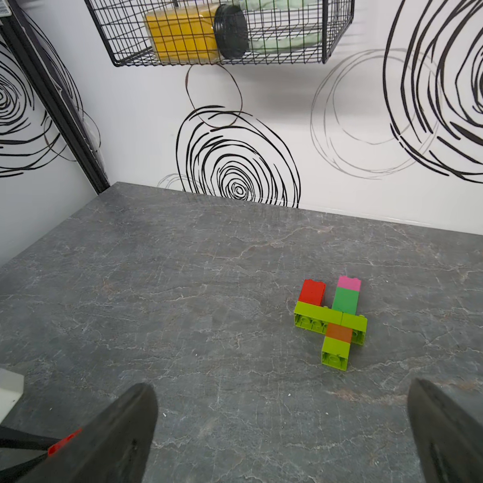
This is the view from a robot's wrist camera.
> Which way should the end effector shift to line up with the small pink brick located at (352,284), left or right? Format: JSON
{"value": "right"}
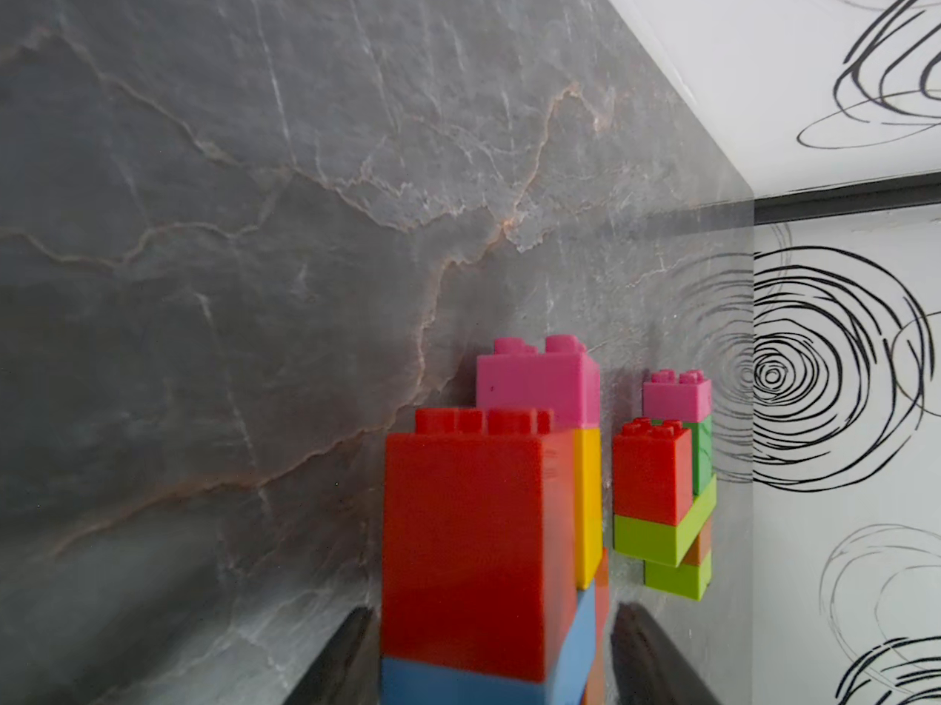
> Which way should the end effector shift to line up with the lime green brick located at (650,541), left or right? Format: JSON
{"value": "right"}
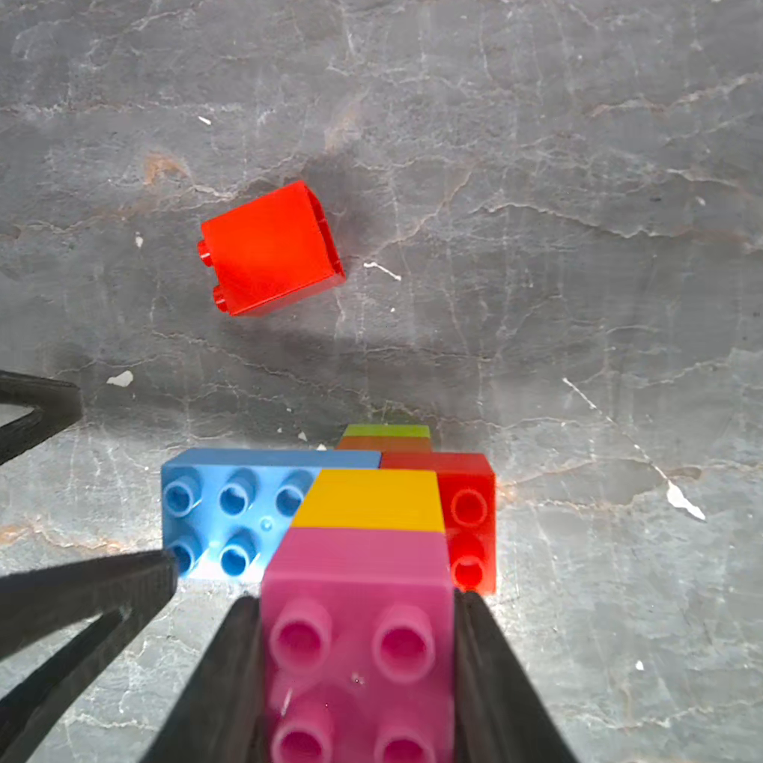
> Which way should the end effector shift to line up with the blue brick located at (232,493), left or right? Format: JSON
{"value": "left"}
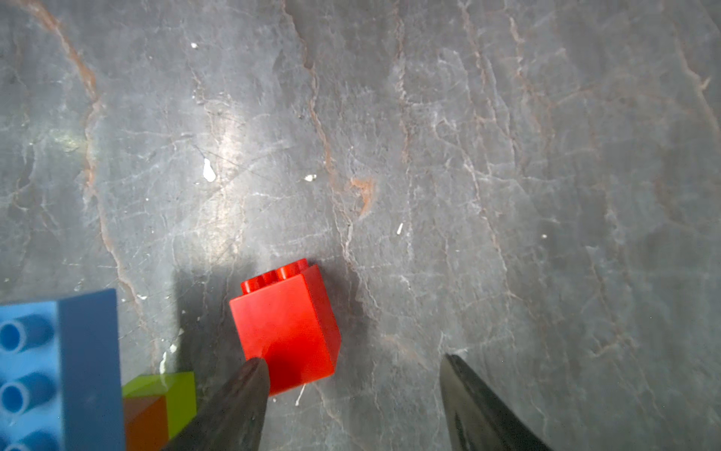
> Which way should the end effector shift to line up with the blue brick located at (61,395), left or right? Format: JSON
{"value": "left"}
